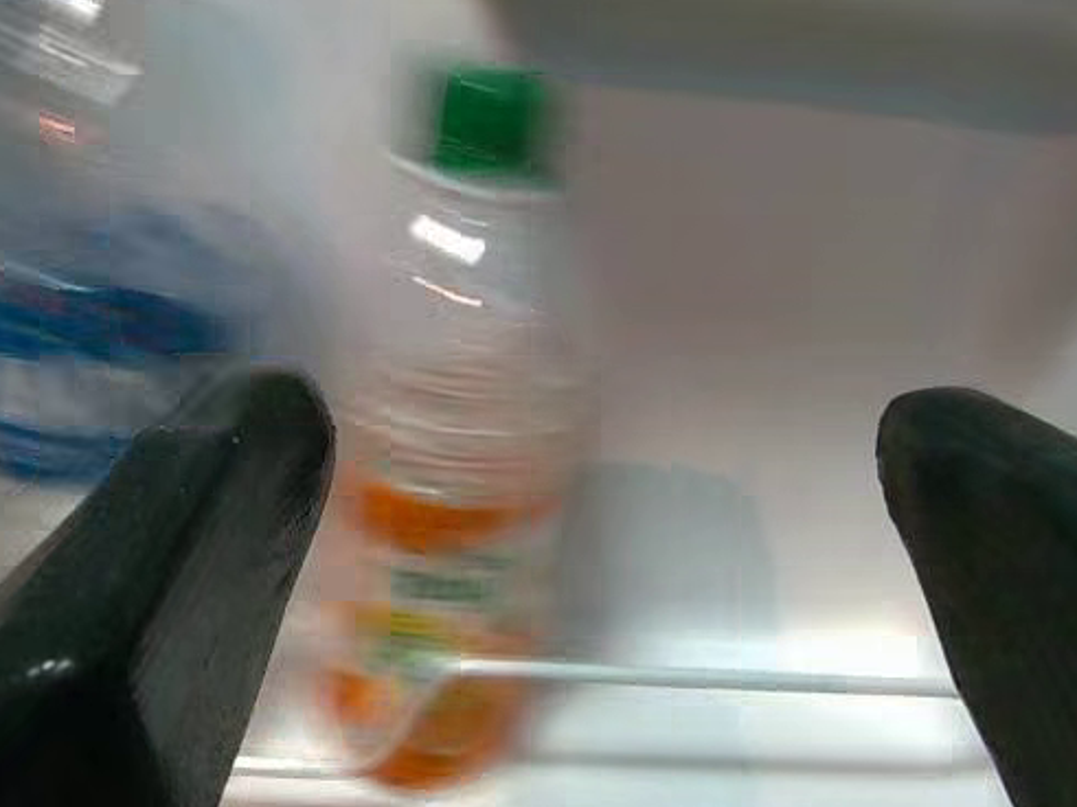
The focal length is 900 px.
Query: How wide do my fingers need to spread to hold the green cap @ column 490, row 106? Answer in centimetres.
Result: About 2.3 centimetres.
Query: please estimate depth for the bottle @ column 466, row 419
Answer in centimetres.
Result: 20.3 centimetres from the camera.
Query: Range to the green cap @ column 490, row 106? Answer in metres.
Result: The camera is 0.185 metres from the green cap @ column 490, row 106.
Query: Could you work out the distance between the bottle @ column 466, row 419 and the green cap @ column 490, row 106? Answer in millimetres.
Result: About 69 millimetres, straight-line.
